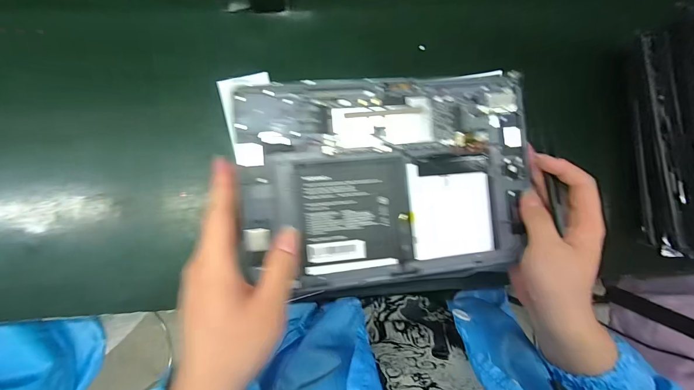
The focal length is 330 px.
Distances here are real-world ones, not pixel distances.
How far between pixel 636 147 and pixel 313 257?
1.360 ft

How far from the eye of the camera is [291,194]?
26.6 cm

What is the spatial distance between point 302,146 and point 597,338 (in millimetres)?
299

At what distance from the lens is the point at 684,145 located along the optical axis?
1.140ft

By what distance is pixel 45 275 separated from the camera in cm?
35.2

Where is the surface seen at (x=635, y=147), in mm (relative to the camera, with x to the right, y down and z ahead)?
(351, -58, 401)

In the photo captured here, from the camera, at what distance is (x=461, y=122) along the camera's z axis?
0.974 feet

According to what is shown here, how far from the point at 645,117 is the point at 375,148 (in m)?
0.35

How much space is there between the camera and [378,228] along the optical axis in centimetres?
27.8

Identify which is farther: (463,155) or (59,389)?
(59,389)

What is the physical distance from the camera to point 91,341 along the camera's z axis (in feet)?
2.13

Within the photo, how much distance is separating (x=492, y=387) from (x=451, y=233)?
12.0 cm

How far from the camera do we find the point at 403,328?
38.8 cm

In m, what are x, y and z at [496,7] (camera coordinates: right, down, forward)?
(0.208, -0.260, 0.457)

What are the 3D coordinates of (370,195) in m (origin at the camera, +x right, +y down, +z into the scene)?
(0.019, 0.001, 0.277)

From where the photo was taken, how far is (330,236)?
270mm

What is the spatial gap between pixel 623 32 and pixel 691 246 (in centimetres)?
26.1

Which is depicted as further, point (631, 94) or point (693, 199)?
point (631, 94)

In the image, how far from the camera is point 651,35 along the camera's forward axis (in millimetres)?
383

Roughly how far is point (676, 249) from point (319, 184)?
39.3cm

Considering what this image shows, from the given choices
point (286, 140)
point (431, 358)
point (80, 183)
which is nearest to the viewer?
point (286, 140)

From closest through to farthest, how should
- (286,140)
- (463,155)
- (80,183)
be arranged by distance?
(286,140) → (463,155) → (80,183)

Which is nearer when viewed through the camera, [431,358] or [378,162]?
[378,162]
